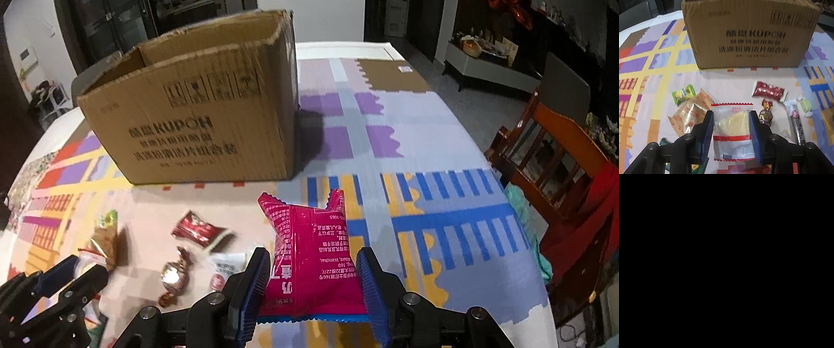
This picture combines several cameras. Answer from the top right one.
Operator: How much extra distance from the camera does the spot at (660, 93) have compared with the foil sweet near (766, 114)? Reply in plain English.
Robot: Roughly 5.9 cm.
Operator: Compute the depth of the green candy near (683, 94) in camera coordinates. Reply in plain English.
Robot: 22.2 cm, roughly.
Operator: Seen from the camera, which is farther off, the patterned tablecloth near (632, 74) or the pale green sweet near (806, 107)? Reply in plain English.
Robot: My answer is the patterned tablecloth.
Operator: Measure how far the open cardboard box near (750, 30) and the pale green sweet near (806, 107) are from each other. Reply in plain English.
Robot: roughly 16.9 cm
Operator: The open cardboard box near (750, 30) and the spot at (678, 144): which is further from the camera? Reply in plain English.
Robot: Farther: the open cardboard box near (750, 30)
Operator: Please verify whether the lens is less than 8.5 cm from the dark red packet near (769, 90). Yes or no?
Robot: no
